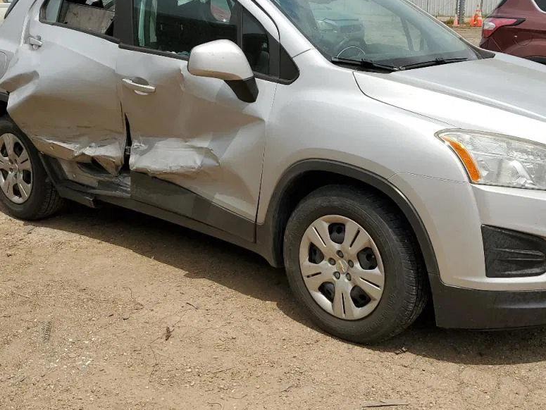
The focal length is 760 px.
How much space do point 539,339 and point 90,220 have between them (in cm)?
328

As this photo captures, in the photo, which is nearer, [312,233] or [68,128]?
[312,233]

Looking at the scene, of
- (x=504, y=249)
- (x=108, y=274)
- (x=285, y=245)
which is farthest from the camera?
(x=108, y=274)

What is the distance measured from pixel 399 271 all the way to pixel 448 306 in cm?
25

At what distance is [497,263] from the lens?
3.14 m

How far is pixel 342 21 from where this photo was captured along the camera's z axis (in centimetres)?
397

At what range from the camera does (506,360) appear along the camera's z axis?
347cm

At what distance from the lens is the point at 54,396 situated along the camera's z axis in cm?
327

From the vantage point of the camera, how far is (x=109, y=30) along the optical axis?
15.0ft

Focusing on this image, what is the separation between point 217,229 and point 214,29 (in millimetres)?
1065

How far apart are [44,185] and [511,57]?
3.20 metres

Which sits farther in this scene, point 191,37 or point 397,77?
point 191,37

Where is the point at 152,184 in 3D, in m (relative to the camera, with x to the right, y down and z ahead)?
(-0.69, -0.12, 4.41)

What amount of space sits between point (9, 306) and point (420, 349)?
219cm

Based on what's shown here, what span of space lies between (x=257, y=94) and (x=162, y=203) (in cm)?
99

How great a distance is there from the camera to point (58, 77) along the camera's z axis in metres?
4.76

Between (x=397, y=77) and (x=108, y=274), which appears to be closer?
(x=397, y=77)

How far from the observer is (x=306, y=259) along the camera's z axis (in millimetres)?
3623

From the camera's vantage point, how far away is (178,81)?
13.4 ft

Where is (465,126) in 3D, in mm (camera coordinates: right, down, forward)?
(813, -332, 3161)

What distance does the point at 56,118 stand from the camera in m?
4.84

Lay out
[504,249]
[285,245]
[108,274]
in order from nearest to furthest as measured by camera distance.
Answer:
[504,249]
[285,245]
[108,274]

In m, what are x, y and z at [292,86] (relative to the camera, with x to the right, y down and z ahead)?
(0.09, -0.57, 3.66)
